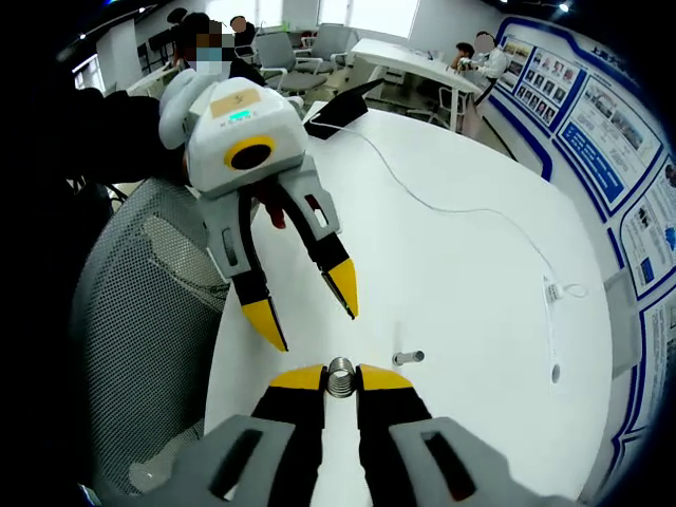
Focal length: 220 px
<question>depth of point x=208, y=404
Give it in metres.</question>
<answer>approx. 0.191 metres</answer>
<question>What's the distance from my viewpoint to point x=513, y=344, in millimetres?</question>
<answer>approx. 265 millimetres</answer>
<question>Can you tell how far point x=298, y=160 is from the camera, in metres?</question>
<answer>approx. 0.137 metres</answer>
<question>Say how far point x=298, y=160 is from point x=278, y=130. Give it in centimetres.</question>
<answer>approx. 4.5 centimetres</answer>
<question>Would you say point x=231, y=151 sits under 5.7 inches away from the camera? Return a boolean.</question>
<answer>true</answer>
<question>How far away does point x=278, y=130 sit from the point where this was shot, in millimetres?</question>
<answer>approx. 93 millimetres</answer>
